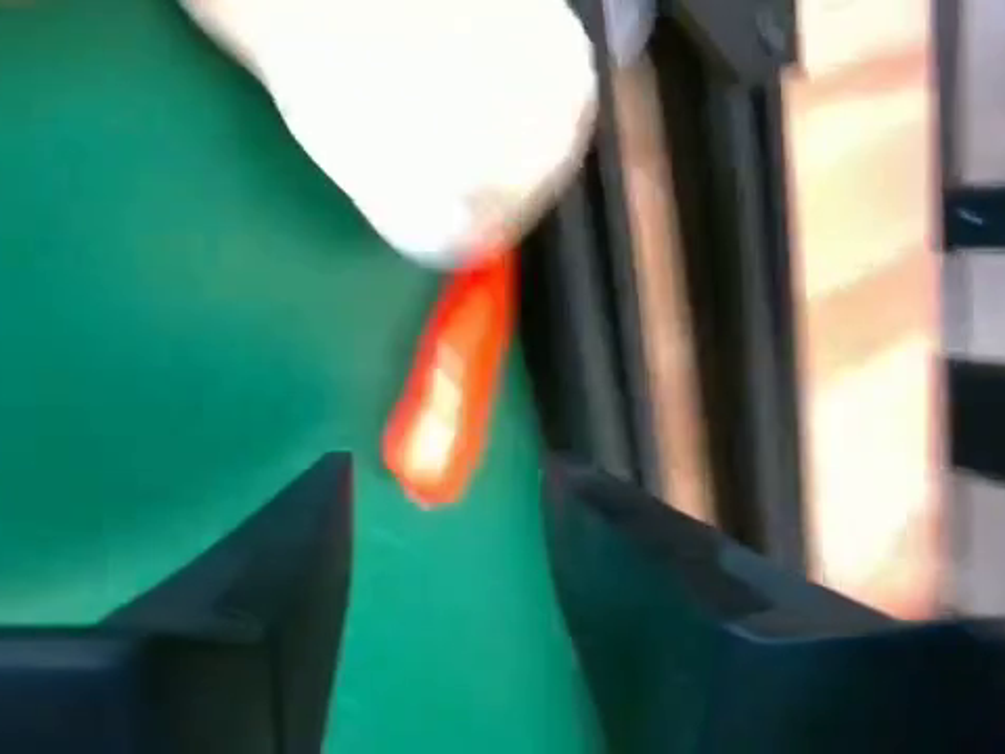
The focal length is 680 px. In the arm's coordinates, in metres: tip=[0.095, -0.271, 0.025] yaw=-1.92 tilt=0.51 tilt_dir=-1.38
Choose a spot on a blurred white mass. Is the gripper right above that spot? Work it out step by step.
Blurred white mass: at (405, 105)
Spot straight below the gripper: (352, 436)
Gap right in the image: about -0.003 m
Gap up in the image: about 0.064 m
Image right, in the arm's axes = (cos(yaw), sin(yaw)) = (cos(-1.92), sin(-1.92)) = (-0.342, -0.940)
Image up, in the arm's axes = (-sin(yaw), cos(yaw)) = (0.940, -0.342)
Move = gap right * image right + gap up * image up = -0.003 * (-0.342, -0.940) + 0.064 * (0.940, -0.342) = (0.061, -0.019) m
Goal = tip + move = (0.095, -0.271) + (0.061, -0.019) = (0.156, -0.290) m
Distance to move = sqrt(0.061^2 + (-0.019)^2) = 0.064 m
Lined up (within 0.02 m)? 0.064 >= 0.02, so no
